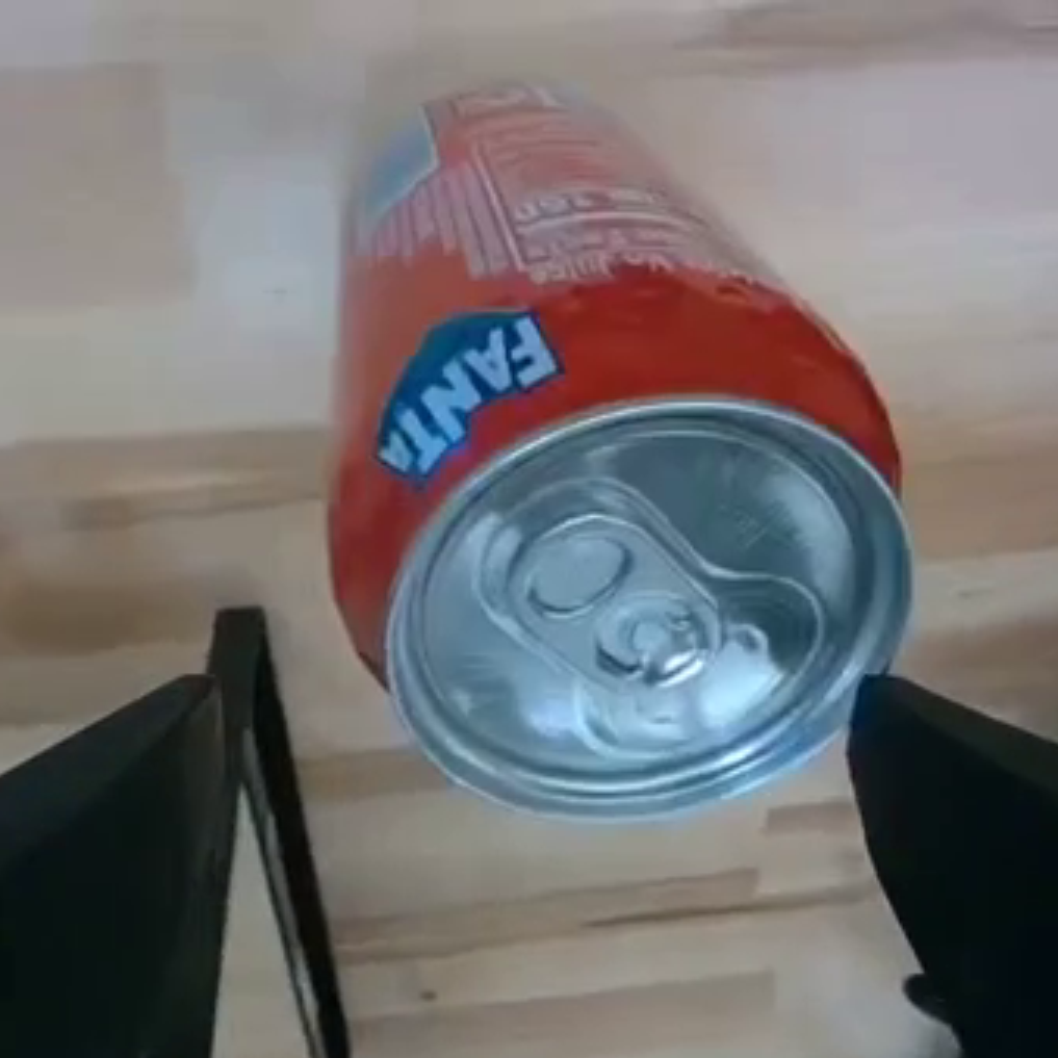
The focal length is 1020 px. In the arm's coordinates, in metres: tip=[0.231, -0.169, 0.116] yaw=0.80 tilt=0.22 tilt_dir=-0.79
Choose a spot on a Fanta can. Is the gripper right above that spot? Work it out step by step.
Fanta can: pixel (619, 504)
Spot straight below the gripper: (551, 649)
Error right in the image ≈ 0.007 m
Error up in the image ≈ 0.019 m
Image right, in the arm's axes = (cos(yaw), sin(yaw)) = (cos(0.80), sin(0.80)) = (0.697, 0.717)
Image up, in the arm's axes = (-sin(yaw), cos(yaw)) = (-0.717, 0.697)
Move = error right × image right + error up × image up = 0.007 × (0.697, 0.717) + 0.019 × (-0.717, 0.697) = (-0.009, 0.018) m
Goal = tip + move = (0.231, -0.169) + (-0.009, 0.018) = (0.222, -0.151) m
Distance to move = √((-0.009)² + 0.018²) = 0.02012 m
Lined up (within 0.02 m)? 0.02012 ≥ 0.02, so no
